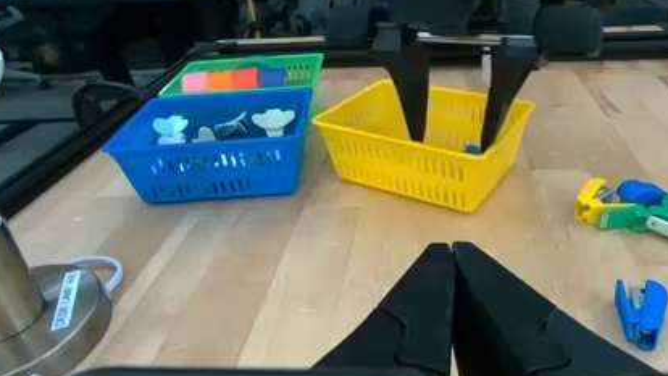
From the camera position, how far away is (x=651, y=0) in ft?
2.29

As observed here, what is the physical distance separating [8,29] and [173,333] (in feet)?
9.77

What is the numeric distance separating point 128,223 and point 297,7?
2.92 m

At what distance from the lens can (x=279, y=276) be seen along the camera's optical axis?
0.35m

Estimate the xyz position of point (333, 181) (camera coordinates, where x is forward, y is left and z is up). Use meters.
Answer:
(0.449, -0.001, 0.006)

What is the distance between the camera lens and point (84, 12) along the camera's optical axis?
2291 mm

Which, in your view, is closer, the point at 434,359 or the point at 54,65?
the point at 434,359

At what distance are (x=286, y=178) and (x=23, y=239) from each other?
20.2 centimetres

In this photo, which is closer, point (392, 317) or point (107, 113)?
point (392, 317)

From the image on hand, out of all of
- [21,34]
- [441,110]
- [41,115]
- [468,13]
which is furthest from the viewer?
[41,115]

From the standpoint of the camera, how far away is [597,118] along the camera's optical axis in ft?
1.65

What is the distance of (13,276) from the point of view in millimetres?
295

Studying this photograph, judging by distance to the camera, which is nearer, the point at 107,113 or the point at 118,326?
the point at 118,326

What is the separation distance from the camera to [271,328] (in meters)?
0.31

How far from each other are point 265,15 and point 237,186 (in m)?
2.79

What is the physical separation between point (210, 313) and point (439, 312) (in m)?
0.27

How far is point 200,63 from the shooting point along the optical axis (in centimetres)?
62.0

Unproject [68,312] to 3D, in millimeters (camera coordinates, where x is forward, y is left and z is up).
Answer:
(312, 147, -69)

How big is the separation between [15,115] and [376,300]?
3.90 metres

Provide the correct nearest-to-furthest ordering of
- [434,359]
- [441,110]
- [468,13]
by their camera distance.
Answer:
[434,359] → [468,13] → [441,110]

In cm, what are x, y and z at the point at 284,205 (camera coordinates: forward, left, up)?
(42.3, 3.7, -1.4)

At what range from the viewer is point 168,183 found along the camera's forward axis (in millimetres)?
432

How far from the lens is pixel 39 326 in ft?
1.00
